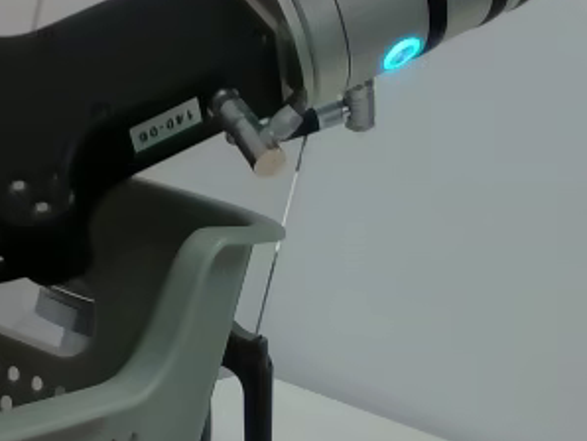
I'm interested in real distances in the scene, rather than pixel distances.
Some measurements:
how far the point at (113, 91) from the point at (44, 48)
Approx. 0.9 inches.
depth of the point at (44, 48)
Approx. 12.7 inches.
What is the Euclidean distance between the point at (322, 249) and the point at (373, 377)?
Approx. 4.4 inches.
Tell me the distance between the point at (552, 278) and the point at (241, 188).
Approx. 10.4 inches.
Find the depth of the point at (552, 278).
Approx. 35.2 inches.
